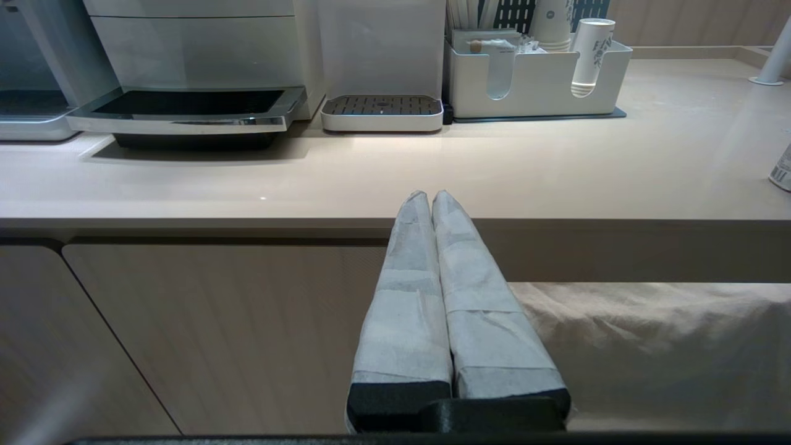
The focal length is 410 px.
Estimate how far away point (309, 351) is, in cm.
57.6
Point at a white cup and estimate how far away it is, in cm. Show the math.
Position in the image: (550, 26)
Edges: (531, 25), (571, 25)
Span in pixels = 571 - 531 = 40 px
Actual span ≈ 6.2 cm
Distance from the camera = focal length * actual span / span in pixels = 410 * 6.2 / 40 = 63.5 cm
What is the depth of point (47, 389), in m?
0.651
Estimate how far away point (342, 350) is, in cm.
57.1
